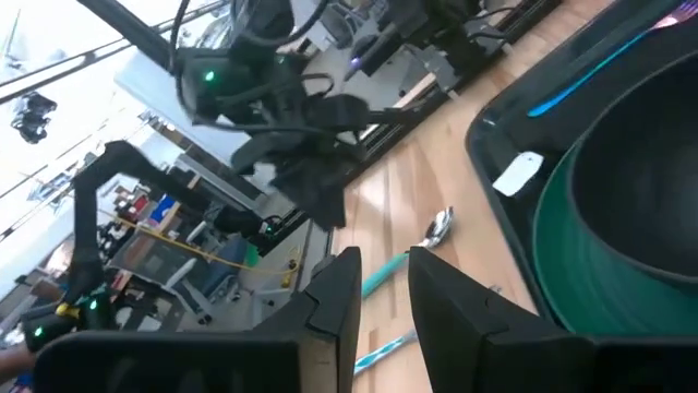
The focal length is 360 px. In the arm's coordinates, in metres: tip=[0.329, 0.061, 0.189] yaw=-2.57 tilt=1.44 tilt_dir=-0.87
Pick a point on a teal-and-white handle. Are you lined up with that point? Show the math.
Teal-and-white handle: at (364, 364)
Spot straight below the gripper: below the image
Offset right in the image ≈ -0.192 m
Offset up in the image ≈ 0.152 m
Image right, in the arm's axes = (cos(yaw), sin(yaw)) = (cos(-2.57), sin(-2.57)) = (-0.841, -0.541)
Image up, in the arm's axes = (-sin(yaw), cos(yaw)) = (0.541, -0.841)
Move = offset right × image right + offset up × image up = -0.192 × (-0.841, -0.541) + 0.152 × (0.541, -0.841) = (0.244, -0.024) m
Target = tip + move = (0.329, 0.061) + (0.244, -0.024) = (0.573, 0.037) m
Distance to move = √(0.244² + (-0.024)²) = 0.245 m
Lined up (within 0.02 m)? 0.245 ≥ 0.02, so no
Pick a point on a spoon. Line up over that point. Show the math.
Spoon: at (437, 230)
Spot straight below the gripper: below the image
Offset right in the image ≈ -0.059 m
Offset up in the image ≈ 0.258 m
Image right, in the arm's axes = (cos(yaw), sin(yaw)) = (cos(-2.57), sin(-2.57)) = (-0.841, -0.541)
Image up, in the arm's axes = (-sin(yaw), cos(yaw)) = (0.541, -0.841)
Move = offset right × image right + offset up × image up = -0.059 × (-0.841, -0.541) + 0.258 × (0.541, -0.841) = (0.189, -0.185) m
Target = tip + move = (0.329, 0.061) + (0.189, -0.185) = (0.518, -0.124) m
Distance to move = √(0.189² + (-0.185)²) = 0.264 m
Already lined up (within 0.02 m)? 0.264 ≥ 0.02, so no
